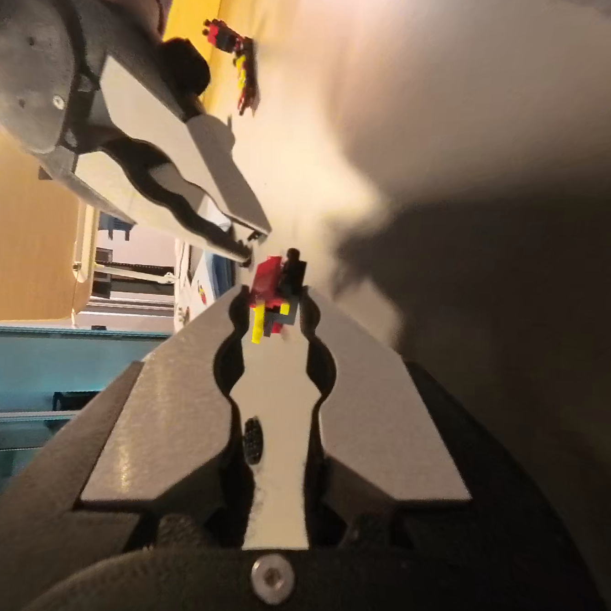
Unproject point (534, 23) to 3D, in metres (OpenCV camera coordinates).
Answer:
(0.056, -0.069, 0.101)

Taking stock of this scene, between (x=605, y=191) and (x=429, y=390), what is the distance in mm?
54

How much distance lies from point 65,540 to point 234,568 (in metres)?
0.03

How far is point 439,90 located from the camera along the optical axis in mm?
128

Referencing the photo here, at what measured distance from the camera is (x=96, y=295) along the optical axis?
249.1cm

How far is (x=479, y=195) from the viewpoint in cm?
10.9

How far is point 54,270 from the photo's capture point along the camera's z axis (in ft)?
1.82

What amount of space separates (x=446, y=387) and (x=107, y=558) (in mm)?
94

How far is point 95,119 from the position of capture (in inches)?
7.55

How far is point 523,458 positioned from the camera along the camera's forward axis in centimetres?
8.9

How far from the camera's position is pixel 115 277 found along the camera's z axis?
2.55 metres

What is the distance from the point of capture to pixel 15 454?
365.7 cm

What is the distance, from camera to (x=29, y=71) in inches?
6.53

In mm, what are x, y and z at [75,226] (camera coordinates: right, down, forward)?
(-381, -126, 584)

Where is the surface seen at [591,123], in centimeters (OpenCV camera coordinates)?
(6.0, -3.8, 8.6)
